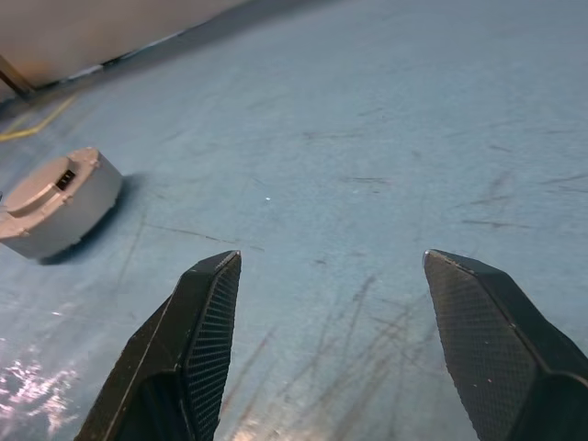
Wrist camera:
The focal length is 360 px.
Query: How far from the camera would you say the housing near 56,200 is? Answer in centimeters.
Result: 23.3 cm
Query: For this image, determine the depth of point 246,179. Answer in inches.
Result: 8.7 in
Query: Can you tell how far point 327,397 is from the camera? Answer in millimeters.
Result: 127 mm
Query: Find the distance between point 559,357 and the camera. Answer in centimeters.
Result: 6.0 cm
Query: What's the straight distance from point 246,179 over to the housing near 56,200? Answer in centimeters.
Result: 12.6 cm
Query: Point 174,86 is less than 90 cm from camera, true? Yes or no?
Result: yes
